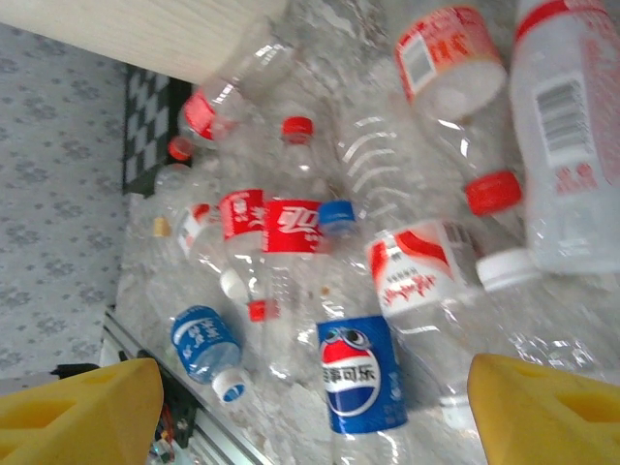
**Question:** If the photo were rotated 90 degrees counterclockwise, would the blue-labelled bottle at [364, 399] appear above or below the red cap at [494, 193]?
**Answer:** below

**Question:** Is the red cap at [494, 193] inside a full-height crop that spans from the image's left edge to the gripper?
**Answer:** no

